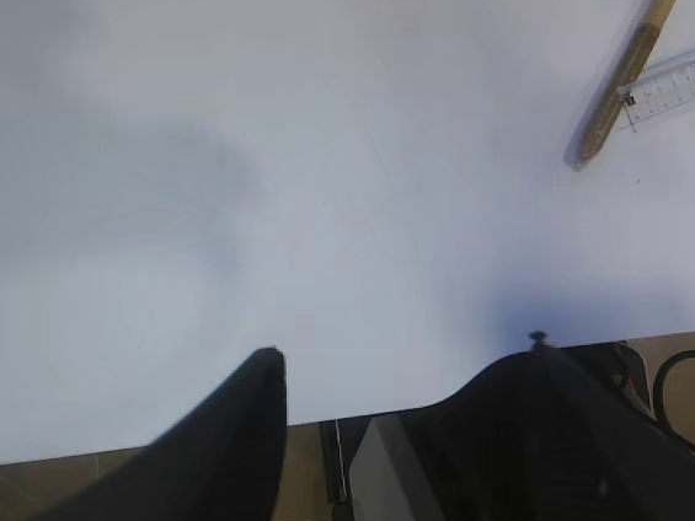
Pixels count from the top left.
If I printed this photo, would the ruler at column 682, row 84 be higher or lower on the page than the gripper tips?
higher
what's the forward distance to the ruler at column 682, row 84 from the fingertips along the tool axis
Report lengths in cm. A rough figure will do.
29 cm
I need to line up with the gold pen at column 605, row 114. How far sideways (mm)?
124 mm to the right
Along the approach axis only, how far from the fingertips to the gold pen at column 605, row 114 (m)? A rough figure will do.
0.27 m
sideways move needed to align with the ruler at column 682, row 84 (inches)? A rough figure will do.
7 in to the right
